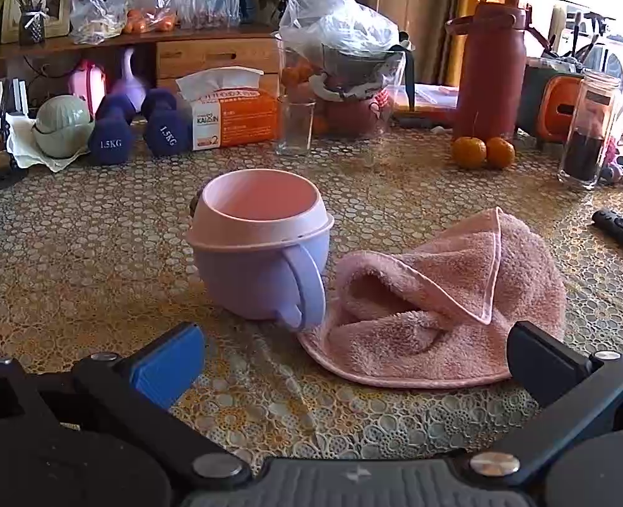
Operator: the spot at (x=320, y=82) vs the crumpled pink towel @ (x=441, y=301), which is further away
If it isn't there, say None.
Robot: spot at (x=320, y=82)
